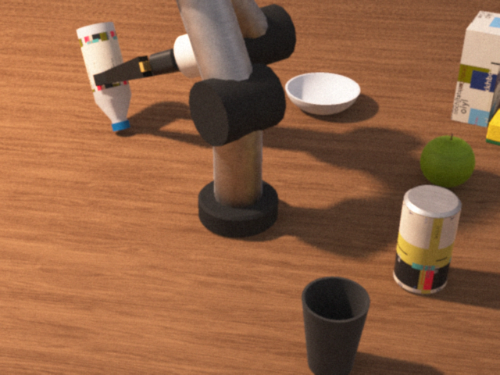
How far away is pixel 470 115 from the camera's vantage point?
1.250m

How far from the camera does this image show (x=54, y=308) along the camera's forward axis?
2.831 feet

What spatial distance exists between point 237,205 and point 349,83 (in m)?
0.453

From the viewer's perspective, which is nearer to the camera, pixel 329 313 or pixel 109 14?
pixel 329 313

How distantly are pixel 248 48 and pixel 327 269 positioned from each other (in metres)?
0.335

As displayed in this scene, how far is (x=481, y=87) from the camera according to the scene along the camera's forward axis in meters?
1.216

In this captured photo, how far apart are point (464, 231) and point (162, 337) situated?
44.5 cm

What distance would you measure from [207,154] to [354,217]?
0.279 meters

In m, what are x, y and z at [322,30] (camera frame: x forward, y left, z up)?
(1.638, -0.164, 0.357)

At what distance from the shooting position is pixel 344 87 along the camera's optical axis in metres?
1.330

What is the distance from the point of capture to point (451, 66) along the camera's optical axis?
1.466 metres

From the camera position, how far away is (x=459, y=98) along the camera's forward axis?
1.244m

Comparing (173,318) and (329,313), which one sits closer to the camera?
(329,313)

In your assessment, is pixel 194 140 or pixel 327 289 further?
pixel 194 140

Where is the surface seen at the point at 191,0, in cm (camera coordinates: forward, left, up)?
(88.2, 7.1, 22.8)

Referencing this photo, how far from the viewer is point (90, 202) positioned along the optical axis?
1.052 m

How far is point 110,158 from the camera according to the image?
1.159 m
